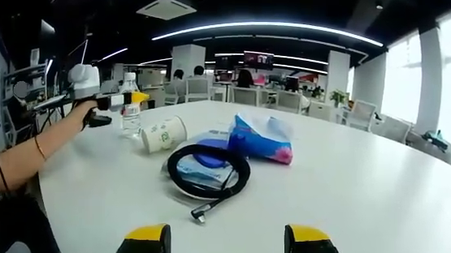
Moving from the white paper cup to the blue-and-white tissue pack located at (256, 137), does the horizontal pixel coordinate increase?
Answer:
Yes
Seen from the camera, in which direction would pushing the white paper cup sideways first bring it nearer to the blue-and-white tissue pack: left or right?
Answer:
Right
